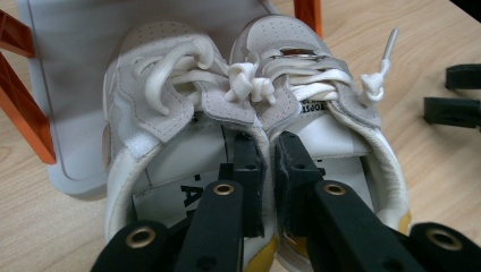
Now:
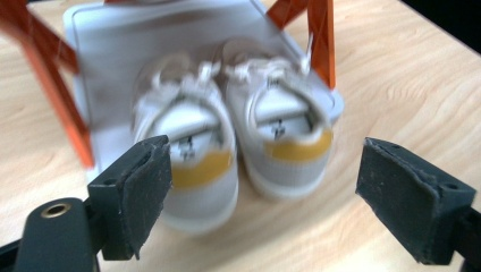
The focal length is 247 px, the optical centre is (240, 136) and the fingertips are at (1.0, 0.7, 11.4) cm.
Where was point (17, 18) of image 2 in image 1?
out of view
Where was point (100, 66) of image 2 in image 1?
[60, 45]
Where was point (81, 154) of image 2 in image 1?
[38, 151]
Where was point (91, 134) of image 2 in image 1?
[51, 125]
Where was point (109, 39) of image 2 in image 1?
[69, 13]
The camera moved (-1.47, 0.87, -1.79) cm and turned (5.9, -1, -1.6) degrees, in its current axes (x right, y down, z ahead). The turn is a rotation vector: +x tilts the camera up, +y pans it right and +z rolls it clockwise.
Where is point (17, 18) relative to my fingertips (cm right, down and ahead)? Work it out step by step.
In image 1: out of view, so can't triangulate
Depth by eye ≈ 15.6 cm
Right of the camera = (x − centre x) × depth ÷ focal length = (17 − 240) × 15.6 ÷ 247 = -14.1 cm
Down from the camera = (y − centre y) × depth ÷ focal length = (18 − 136) × 15.6 ÷ 247 = -7.5 cm
From the fingertips = (right, down, depth) − fingertips = (-14.1, -7.5, 15.6) − (1.0, 0.7, 11.4) = (-15.1, -8.2, 4.2) cm
Between the fingers? no
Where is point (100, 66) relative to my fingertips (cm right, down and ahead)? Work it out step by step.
In image 1: (60, 45)
Lens distortion: small
Without the rotation = (60, 45) rotated by (-5.9, 1, 1.6) degrees = (74, 69)
Parallax in x = 74 − 100 = -26 px
Pixels from centre = 74 − 240 = -166 px
Depth = (focal length × move right − pixels from centre × move ahead) ÷ parallax = (247 × (-1.47) − (-166) × (-1.79)) ÷ (-26) = (-363.09 − 297.14) ÷ (-26) = -660.23 ÷ (-26) = 25.4 cm
Right of the camera ≈ -14.6 cm
Down from the camera ≈ -7.3 cm
From the fingertips = (right, down, depth) − fingertips = (-14.6, -7.3, 25.4) − (1.0, 0.7, 11.4) = (-15.6, -8.0, 14.0) cm
Between the fingers? no
